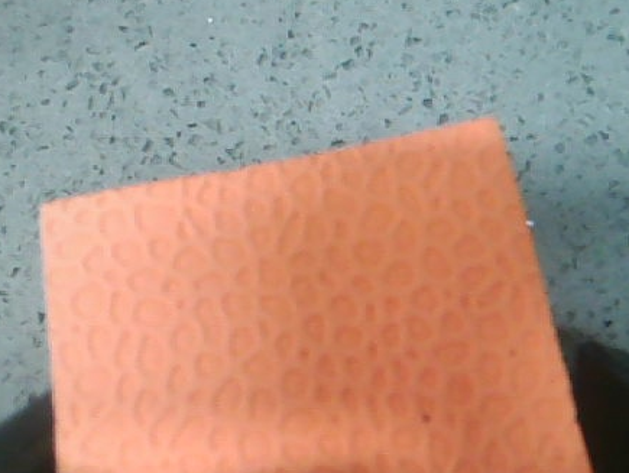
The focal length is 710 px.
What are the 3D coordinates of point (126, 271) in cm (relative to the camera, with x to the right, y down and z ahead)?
(-2.2, 0.4, 8.5)

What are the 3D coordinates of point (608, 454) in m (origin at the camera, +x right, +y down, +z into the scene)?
(0.041, 0.030, 0.097)

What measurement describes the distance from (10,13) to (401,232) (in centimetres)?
13.0

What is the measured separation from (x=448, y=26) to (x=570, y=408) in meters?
0.109

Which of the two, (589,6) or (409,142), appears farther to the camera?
(589,6)

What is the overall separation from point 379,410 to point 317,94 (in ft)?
0.318

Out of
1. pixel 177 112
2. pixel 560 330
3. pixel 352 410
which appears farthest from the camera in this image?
pixel 177 112

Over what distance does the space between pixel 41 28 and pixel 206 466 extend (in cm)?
12.9

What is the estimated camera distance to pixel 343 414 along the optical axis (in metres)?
0.079

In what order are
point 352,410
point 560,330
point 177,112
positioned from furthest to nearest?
point 177,112, point 560,330, point 352,410

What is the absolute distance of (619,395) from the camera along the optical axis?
9.4 centimetres

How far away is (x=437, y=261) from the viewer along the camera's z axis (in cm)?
8.4

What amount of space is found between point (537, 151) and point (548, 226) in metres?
0.017

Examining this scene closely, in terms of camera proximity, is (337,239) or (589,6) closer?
(337,239)

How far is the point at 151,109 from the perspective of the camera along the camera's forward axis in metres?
0.162

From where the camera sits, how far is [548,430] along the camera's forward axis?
0.077m

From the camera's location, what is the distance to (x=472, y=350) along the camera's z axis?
8.0cm

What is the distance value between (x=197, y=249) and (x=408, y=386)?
2.9cm

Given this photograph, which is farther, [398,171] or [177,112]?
[177,112]

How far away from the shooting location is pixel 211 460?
7.8 cm

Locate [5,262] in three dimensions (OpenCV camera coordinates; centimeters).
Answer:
(-6.5, 0.5, 15.3)

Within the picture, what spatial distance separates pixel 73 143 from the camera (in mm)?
161

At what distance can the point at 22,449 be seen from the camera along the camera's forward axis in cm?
8.0
